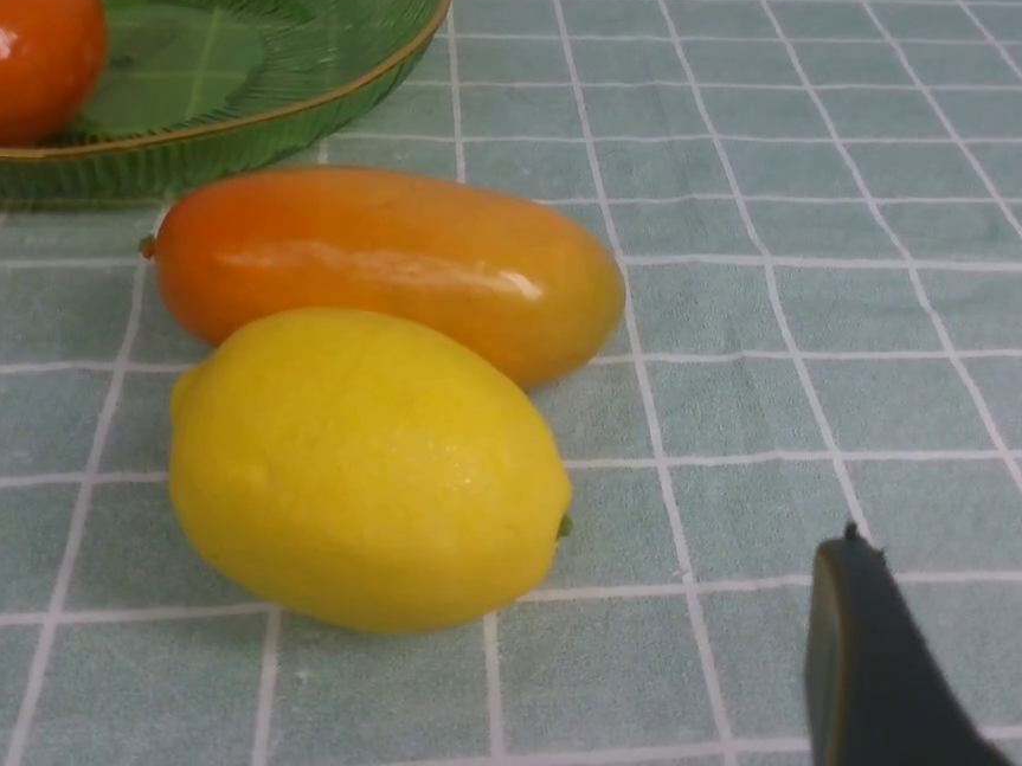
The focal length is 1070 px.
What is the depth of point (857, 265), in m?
0.35
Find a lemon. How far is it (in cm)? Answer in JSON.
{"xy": [362, 469], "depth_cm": 20.2}
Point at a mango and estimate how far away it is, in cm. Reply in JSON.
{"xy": [389, 270], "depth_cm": 25.2}
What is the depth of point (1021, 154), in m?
0.41
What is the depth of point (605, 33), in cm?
45.7
